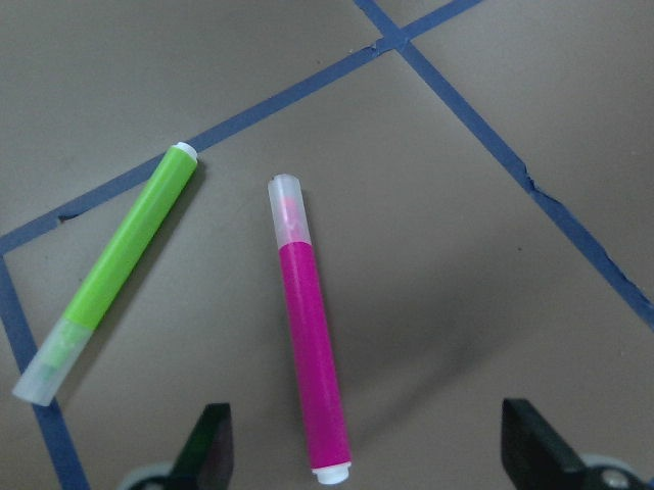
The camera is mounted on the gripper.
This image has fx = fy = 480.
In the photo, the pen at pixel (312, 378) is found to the left of the gripper.
